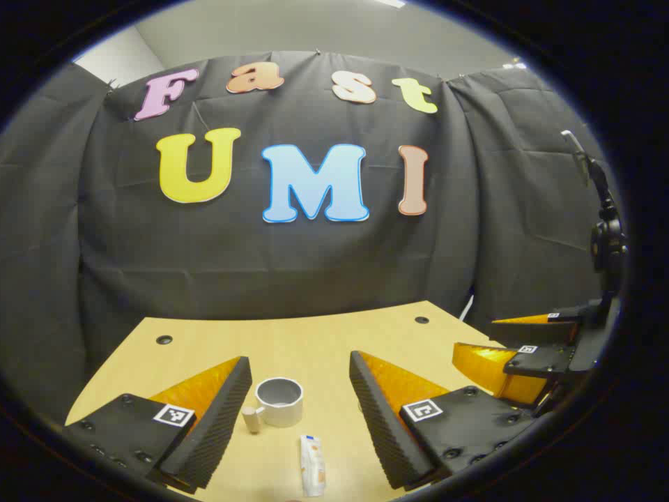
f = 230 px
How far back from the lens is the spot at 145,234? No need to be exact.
0.64 metres.
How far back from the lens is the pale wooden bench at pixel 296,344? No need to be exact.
0.58 metres.
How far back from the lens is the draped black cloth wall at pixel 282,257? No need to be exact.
0.78 metres.
